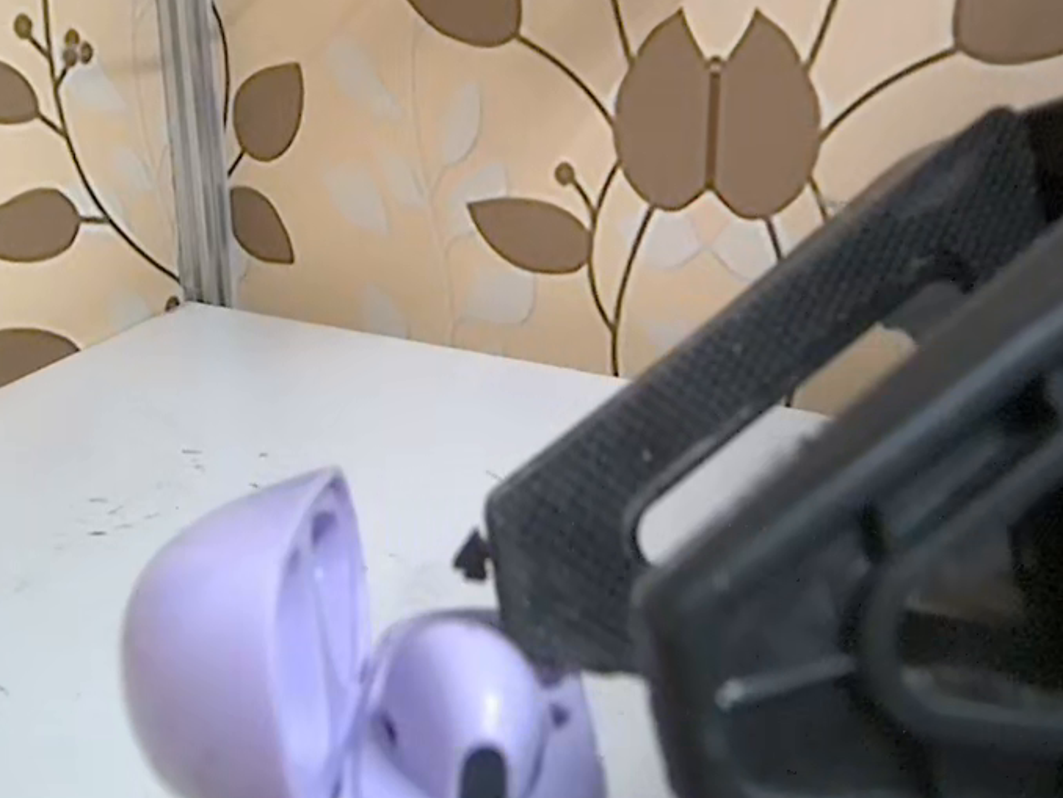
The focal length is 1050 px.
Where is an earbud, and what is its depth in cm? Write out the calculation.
Position in the image: (464, 723)
Edges: (380, 691), (547, 733)
Size in pixels = √((547 - 380)² + (733 - 691)²) = 172 px
Actual size ≈ 1.4 cm
Depth = focal length · actual size / size in pixels = 1050 · 1.4 / 172 = 8.5 cm
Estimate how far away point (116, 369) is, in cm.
79.6
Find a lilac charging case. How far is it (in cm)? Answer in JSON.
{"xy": [308, 736], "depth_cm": 8.1}
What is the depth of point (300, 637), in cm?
8.4
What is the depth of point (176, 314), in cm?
90.4
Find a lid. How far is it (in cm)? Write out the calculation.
Position in the image: (245, 618)
Edges: (124, 633), (363, 661)
Size in pixels = √((363 - 124)² + (661 - 633)²) = 241 px
Actual size ≈ 2.0 cm
Depth = focal length · actual size / size in pixels = 1050 · 2.0 / 241 = 8.7 cm
